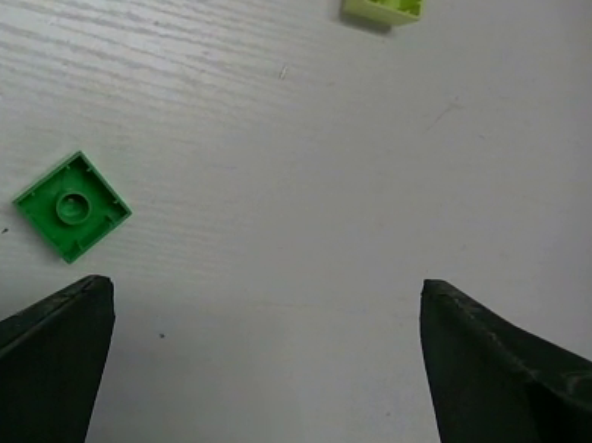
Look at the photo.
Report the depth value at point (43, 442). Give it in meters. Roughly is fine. 0.11
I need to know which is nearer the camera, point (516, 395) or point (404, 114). point (516, 395)
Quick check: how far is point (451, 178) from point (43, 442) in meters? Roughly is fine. 0.27
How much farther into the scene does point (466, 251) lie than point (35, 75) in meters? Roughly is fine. 0.10
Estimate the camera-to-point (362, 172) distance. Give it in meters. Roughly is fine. 0.30
